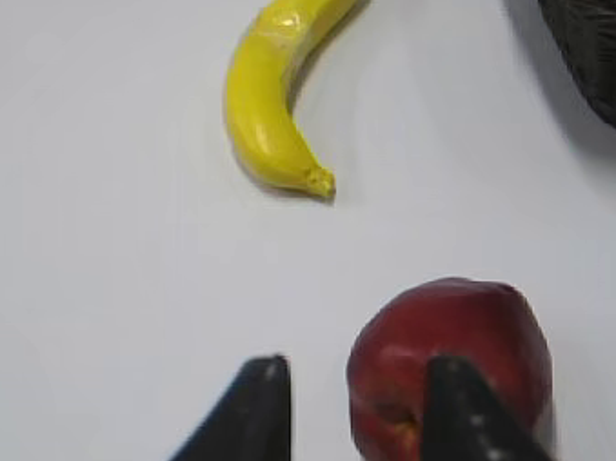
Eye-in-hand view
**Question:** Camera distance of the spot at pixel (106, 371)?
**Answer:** 38.2 centimetres

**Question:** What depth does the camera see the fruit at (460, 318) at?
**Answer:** 30.6 centimetres

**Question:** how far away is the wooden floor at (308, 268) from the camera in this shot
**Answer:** not in frame

